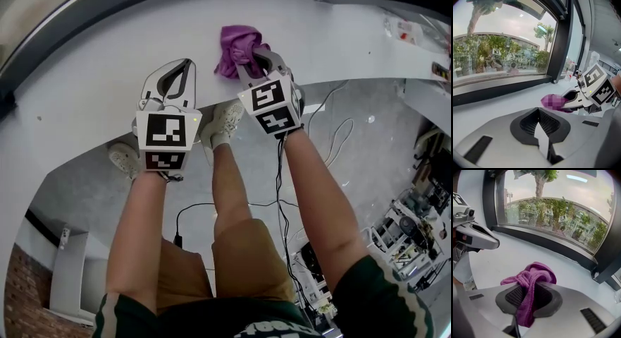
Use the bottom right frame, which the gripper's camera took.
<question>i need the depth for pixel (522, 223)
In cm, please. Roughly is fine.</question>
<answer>Roughly 33 centimeters from the viewpoint.</answer>
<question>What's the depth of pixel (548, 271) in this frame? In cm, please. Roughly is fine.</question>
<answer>Approximately 12 centimeters.</answer>
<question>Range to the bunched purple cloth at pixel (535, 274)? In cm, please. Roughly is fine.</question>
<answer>Depth: 10 centimeters.</answer>
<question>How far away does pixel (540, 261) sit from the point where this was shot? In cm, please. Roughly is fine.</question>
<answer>Somewhere near 18 centimeters.</answer>
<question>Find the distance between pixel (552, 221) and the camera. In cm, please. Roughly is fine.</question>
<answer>24 centimeters from the camera.</answer>
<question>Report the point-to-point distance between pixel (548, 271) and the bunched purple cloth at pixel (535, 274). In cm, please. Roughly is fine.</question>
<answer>They're about 4 centimeters apart.</answer>
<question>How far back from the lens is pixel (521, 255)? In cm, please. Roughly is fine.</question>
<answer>Estimated at 19 centimeters.</answer>
